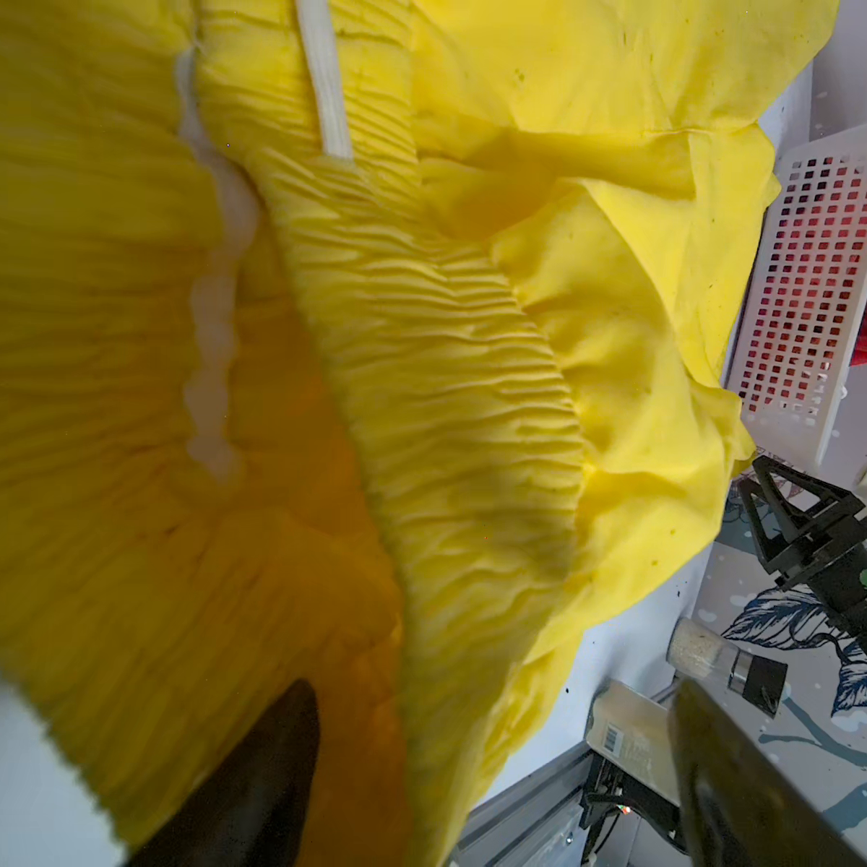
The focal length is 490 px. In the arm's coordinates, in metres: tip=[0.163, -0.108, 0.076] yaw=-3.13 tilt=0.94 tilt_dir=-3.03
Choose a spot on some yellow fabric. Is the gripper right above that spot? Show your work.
Yellow fabric: at (501, 275)
Spot straight below the gripper: (280, 564)
Error right in the image: about 0.054 m
Error up in the image: about 0.067 m
Image right, in the arm's axes = (cos(yaw), sin(yaw)) = (cos(-3.13), sin(-3.13)) = (-1.000, -0.012)
Image up, in the arm's axes = (-sin(yaw), cos(yaw)) = (0.012, -1.000)
Move = error right * image right + error up * image up = 0.054 * (-1.000, -0.012) + 0.067 * (0.012, -1.000) = (-0.053, -0.068) m
New position = tip + move = (0.163, -0.108) + (-0.053, -0.068) = (0.110, -0.176) m
Length of the move = sqrt((-0.053)^2 + (-0.068)^2) = 0.086 m
Lined up (within 0.02 m)? 0.086 >= 0.02, so no
